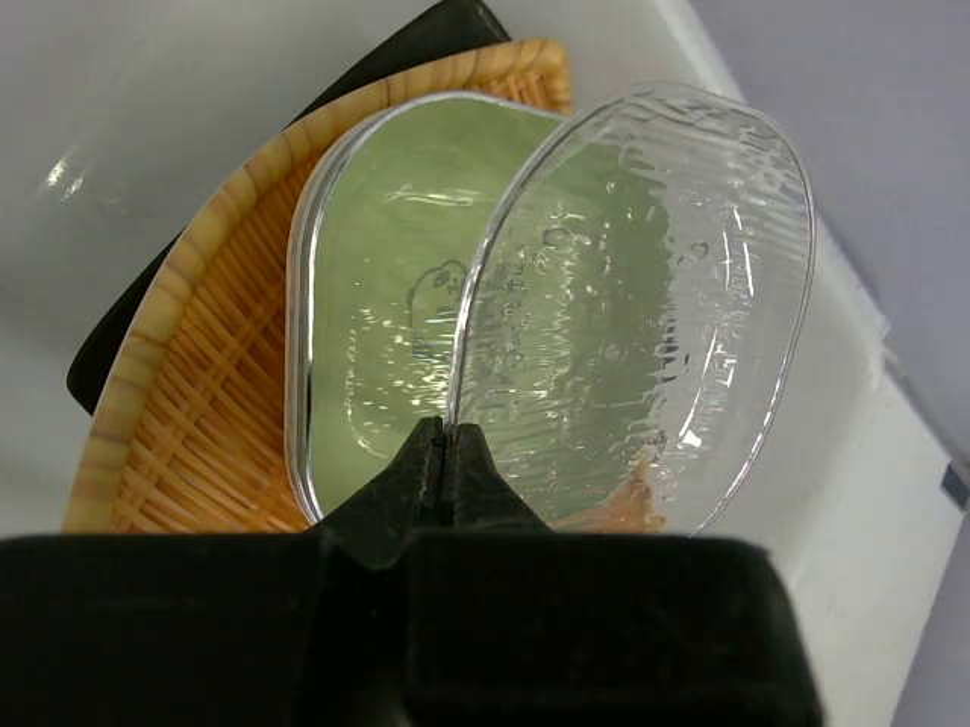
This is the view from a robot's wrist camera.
* **the orange fan-shaped plate at pixel (x=182, y=409) horizontal offset from tool tip:** left by 2.7 in
* **lateral correction for the green rounded-square plate at pixel (x=381, y=288):** left
* **jaw tips to the green rounded-square plate at pixel (x=381, y=288) forward along the gripper's pointing direction:** 1.9 in
* **range to the orange fan-shaped plate at pixel (x=182, y=409):** 6.0 in
